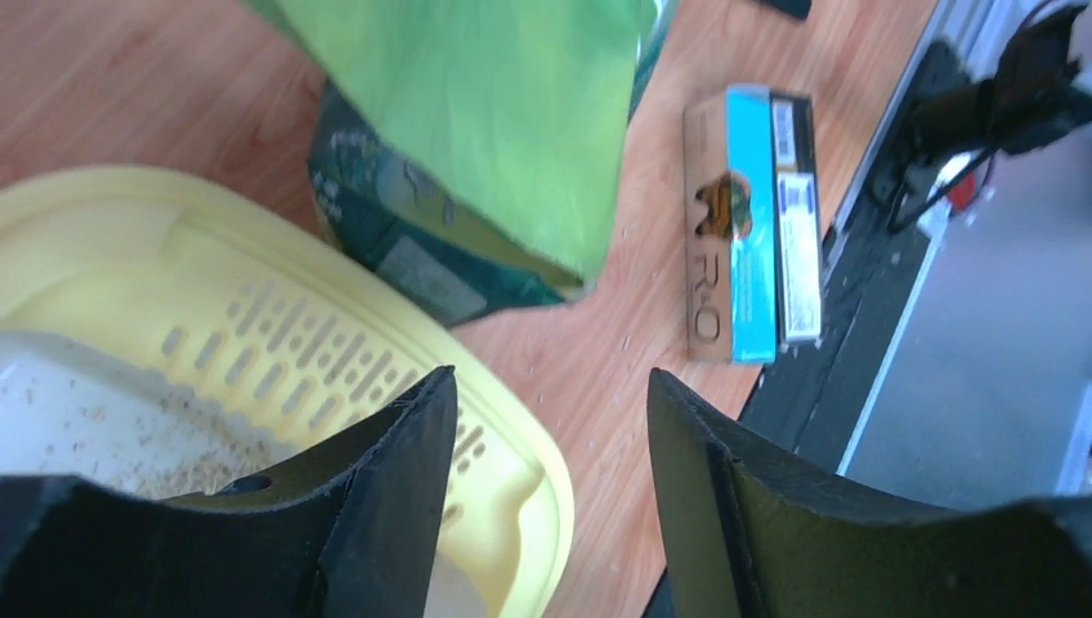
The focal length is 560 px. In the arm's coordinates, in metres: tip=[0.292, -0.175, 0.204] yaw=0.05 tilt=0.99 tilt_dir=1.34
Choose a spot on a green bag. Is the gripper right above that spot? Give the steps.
Green bag: at (483, 93)
Where the gripper would land: (421, 356)
Gap right in the image: about -0.029 m (as if seen from straight overhead; perspective puts the point's pixel right of the landing spot)
Gap up in the image: about 0.059 m
Image right, in the arm's axes = (cos(yaw), sin(yaw)) = (cos(0.05), sin(0.05)) = (0.999, 0.050)
Image up, in the arm's axes = (-sin(yaw), cos(yaw)) = (-0.050, 0.999)
Move = gap right * image right + gap up * image up = -0.029 * (0.999, 0.050) + 0.059 * (-0.050, 0.999) = (-0.032, 0.057) m
Goal = tip + move = (0.292, -0.175) + (-0.032, 0.057) = (0.260, -0.118) m
Length of the move = sqrt((-0.032)^2 + 0.057^2) = 0.065 m
Lined up (within 0.02 m)? 0.065 >= 0.02, so no
